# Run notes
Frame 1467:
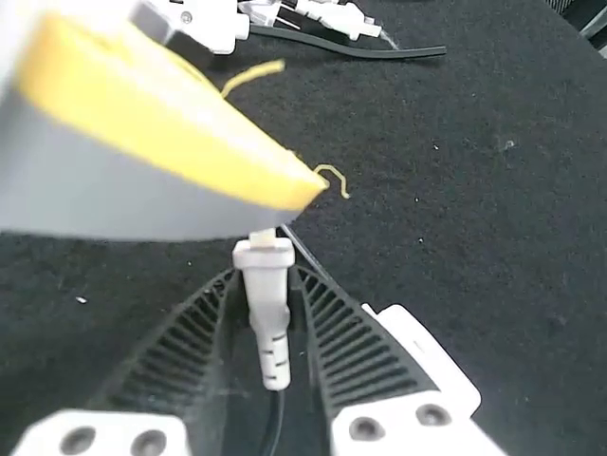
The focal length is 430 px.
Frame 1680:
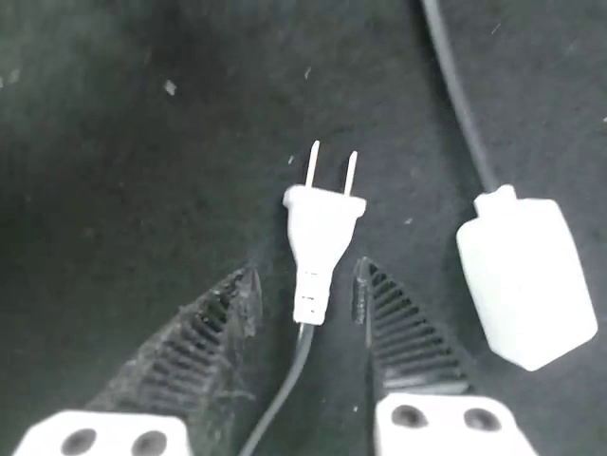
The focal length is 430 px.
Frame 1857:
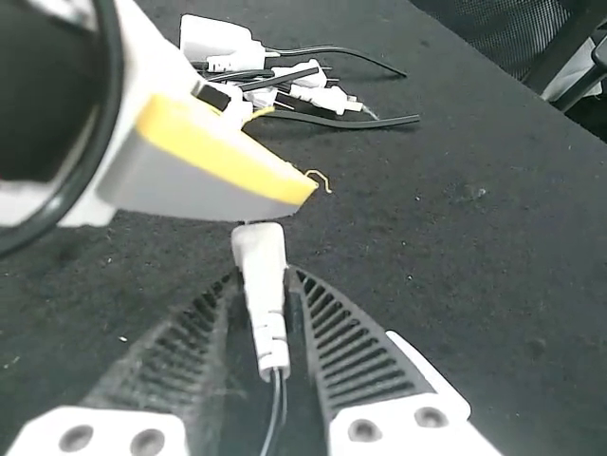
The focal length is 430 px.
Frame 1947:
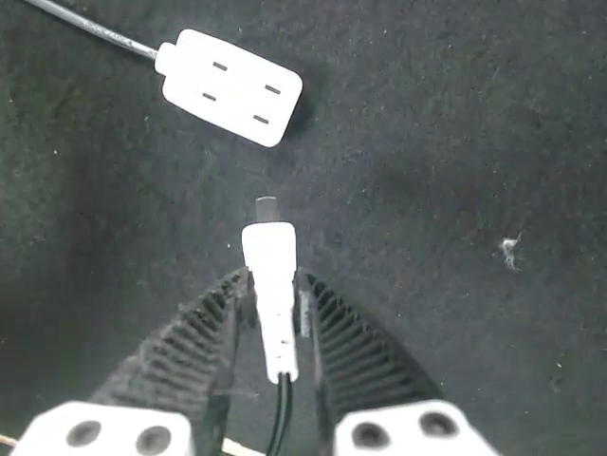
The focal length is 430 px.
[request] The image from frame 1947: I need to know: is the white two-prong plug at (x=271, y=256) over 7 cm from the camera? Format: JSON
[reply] {"answer": true}
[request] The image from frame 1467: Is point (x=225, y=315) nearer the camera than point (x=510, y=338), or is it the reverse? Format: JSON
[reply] {"answer": "point (x=225, y=315)"}
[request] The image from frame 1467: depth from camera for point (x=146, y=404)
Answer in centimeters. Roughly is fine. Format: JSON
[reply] {"answer_cm": 8}
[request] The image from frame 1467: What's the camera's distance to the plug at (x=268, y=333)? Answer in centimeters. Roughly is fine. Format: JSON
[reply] {"answer_cm": 12}
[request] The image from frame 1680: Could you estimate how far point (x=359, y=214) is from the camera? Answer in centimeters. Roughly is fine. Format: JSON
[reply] {"answer_cm": 13}
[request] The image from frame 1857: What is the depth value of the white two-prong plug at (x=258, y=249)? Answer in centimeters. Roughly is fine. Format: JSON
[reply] {"answer_cm": 12}
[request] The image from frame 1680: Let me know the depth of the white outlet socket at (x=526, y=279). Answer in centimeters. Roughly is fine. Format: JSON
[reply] {"answer_cm": 13}
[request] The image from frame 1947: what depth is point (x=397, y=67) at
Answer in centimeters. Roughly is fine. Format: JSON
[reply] {"answer_cm": 18}
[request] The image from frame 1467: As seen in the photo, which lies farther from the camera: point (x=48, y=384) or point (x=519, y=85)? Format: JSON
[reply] {"answer": "point (x=519, y=85)"}
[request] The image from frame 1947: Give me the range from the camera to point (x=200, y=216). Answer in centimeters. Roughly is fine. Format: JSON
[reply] {"answer_cm": 20}
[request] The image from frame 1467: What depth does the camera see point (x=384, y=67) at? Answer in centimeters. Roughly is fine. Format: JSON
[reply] {"answer_cm": 27}
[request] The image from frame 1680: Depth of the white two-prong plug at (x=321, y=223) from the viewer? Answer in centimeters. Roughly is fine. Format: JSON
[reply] {"answer_cm": 12}
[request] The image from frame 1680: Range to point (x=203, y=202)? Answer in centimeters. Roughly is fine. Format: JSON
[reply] {"answer_cm": 13}
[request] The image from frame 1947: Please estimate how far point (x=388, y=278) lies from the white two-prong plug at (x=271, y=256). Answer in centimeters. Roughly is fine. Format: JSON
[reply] {"answer_cm": 10}
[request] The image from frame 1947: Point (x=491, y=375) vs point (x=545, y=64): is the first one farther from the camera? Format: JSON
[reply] {"answer": true}
